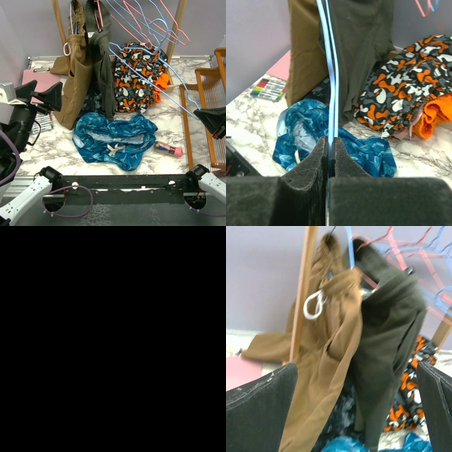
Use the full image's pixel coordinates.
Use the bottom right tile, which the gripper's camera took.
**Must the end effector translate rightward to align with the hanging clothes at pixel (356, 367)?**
Nope

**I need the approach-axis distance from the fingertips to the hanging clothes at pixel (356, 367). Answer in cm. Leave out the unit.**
19.8

